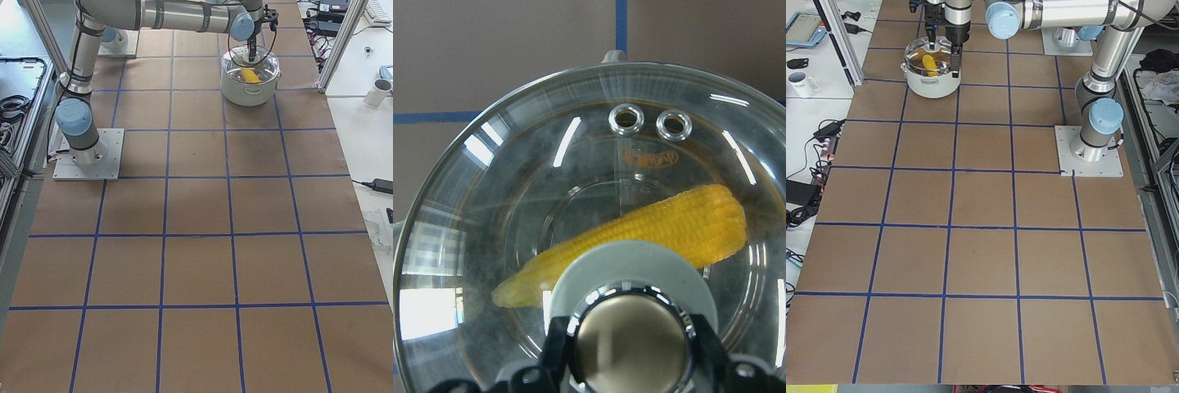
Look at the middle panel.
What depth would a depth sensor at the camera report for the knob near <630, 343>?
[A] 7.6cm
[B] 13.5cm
[B]

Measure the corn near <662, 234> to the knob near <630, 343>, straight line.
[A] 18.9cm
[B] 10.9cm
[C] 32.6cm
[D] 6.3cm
[B]

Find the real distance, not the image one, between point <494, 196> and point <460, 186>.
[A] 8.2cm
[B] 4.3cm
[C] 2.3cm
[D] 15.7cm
[C]

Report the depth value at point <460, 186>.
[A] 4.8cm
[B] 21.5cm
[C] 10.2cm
[B]

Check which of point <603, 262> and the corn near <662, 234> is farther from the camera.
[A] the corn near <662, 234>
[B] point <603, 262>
[A]

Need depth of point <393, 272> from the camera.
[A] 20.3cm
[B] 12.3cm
[A]

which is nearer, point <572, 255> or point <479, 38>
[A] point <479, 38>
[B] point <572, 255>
[B]

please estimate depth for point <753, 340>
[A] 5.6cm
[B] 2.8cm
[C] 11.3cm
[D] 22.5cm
[D]

